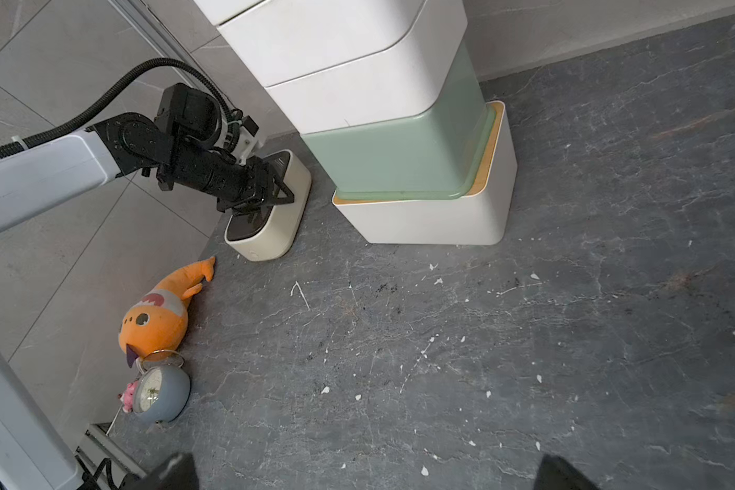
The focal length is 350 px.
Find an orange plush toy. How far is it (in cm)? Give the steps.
Pixel: (154, 325)
Opposite edges: (152, 290), (186, 328)
Span in pixels = √((186 − 152)² + (328 − 290)²) = 51 px
Real span ≈ 9.0 cm
Distance from the camera = focal length × real span / span in pixels = 350 × 9.0 / 51 = 61.8 cm
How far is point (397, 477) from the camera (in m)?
0.364
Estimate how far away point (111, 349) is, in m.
0.724
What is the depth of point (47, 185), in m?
0.361
